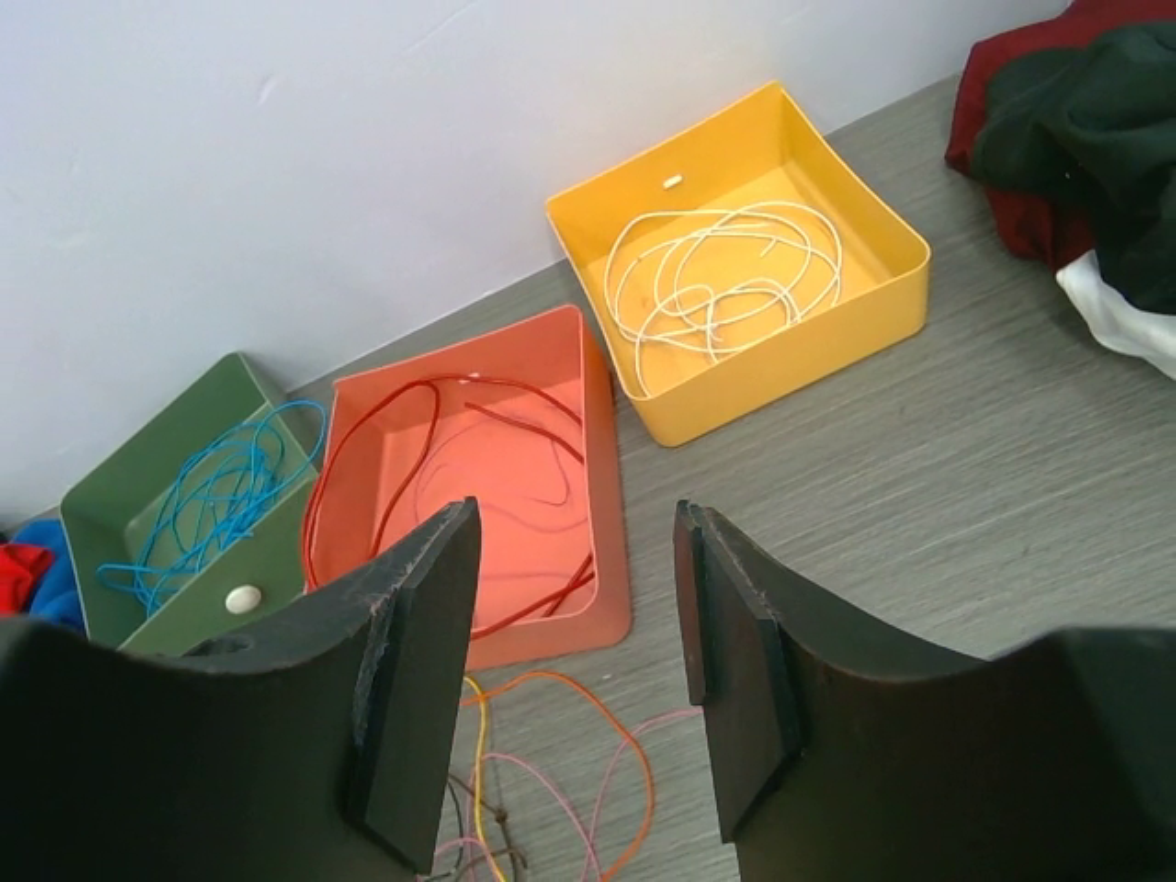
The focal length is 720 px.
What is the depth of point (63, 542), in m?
0.566
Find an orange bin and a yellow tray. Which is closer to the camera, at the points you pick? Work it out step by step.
Orange bin: at (554, 513), depth ≈ 45.2 cm
Yellow tray: at (757, 151), depth ≈ 52.0 cm
Depths: 45.2 < 52.0
Answer: orange bin
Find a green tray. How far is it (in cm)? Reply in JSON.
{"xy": [107, 513], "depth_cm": 57.8}
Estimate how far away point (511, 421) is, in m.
0.500
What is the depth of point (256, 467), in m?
0.571
